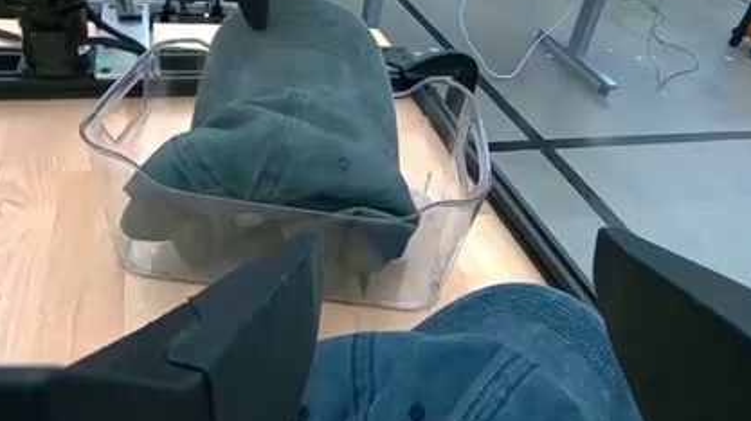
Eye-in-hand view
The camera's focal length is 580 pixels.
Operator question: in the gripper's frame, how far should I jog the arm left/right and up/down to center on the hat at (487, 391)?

Right: 1.3 in and down: 6.2 in.

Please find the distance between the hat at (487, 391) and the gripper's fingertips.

8.2 in.

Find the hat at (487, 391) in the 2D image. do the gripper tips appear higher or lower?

Higher.

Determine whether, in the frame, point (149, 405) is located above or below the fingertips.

Below.

